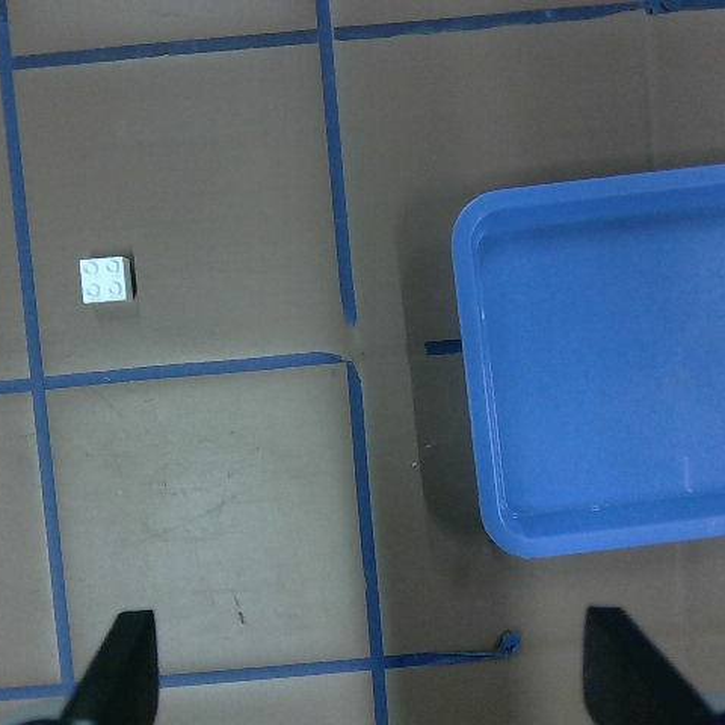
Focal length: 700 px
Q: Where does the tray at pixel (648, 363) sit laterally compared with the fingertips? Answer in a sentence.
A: In the left-right direction, the tray at pixel (648, 363) is displaced from the claw by 9.3 inches to the right.
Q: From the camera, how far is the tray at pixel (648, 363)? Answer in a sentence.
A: The tray at pixel (648, 363) appears at a camera distance of 20.9 inches.
